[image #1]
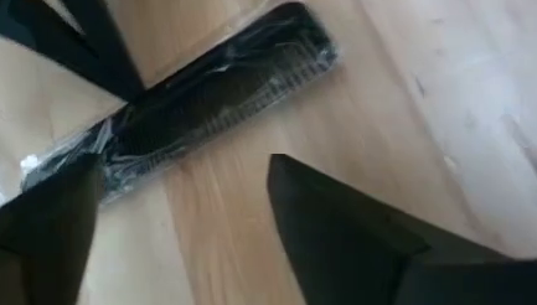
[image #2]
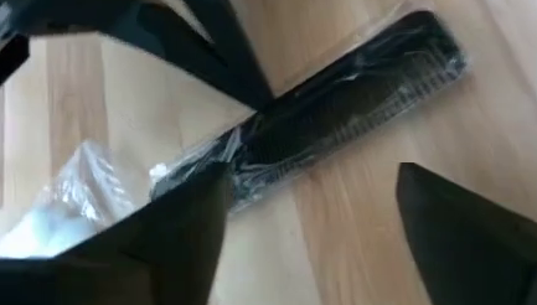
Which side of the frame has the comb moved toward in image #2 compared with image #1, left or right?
right
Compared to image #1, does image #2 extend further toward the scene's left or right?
left
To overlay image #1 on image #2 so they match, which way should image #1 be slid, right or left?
right
